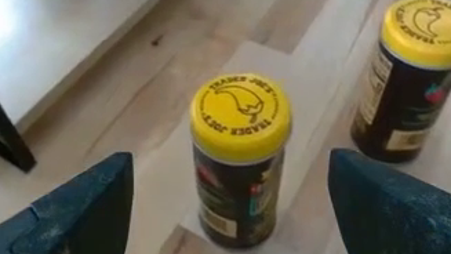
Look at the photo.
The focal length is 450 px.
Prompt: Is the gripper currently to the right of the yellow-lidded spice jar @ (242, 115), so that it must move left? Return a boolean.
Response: false

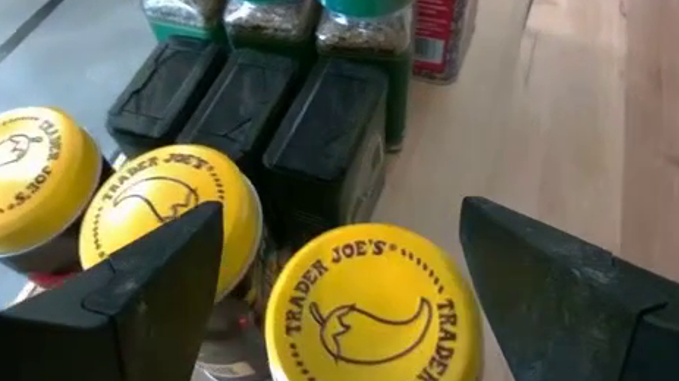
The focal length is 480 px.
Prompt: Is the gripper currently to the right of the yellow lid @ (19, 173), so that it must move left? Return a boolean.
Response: true

